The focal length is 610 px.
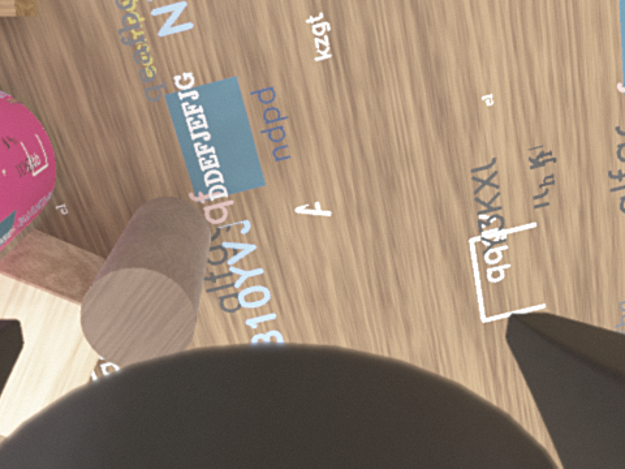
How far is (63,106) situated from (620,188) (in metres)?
0.26

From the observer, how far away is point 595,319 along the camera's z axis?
0.31 m

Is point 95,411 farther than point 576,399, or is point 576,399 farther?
point 576,399

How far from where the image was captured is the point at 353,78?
0.26 m

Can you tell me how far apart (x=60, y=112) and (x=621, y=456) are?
241 millimetres

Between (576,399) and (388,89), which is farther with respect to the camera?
(388,89)

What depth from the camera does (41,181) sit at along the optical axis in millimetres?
239

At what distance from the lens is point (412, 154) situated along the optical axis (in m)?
0.28

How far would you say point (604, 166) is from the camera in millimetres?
286

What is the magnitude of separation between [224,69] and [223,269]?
0.09m

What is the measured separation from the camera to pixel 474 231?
0.956ft

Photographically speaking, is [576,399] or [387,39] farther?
[387,39]

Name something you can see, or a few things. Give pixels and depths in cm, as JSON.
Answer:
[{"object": "block", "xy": [48, 322], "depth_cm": 23.6}, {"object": "cylinder", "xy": [149, 284], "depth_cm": 19.6}]

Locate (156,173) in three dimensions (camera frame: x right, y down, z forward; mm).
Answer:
(-69, -27, 267)

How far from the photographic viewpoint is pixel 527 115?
0.901 feet

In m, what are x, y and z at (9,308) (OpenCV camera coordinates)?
(-0.118, 0.029, 0.232)

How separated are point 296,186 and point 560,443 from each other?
0.623ft

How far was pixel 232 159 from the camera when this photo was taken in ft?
0.88
